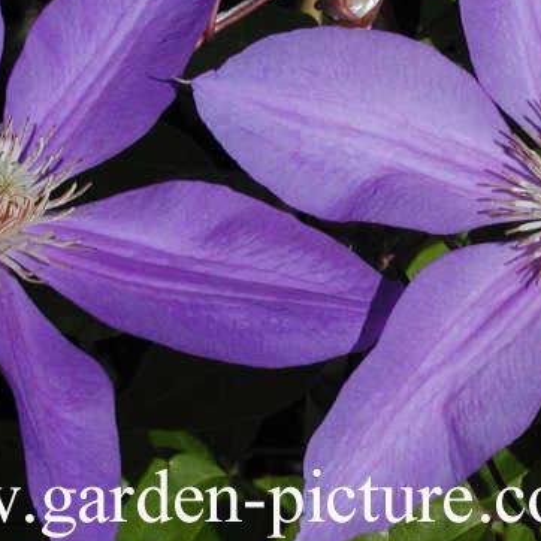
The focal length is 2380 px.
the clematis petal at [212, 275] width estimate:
3.1 centimeters
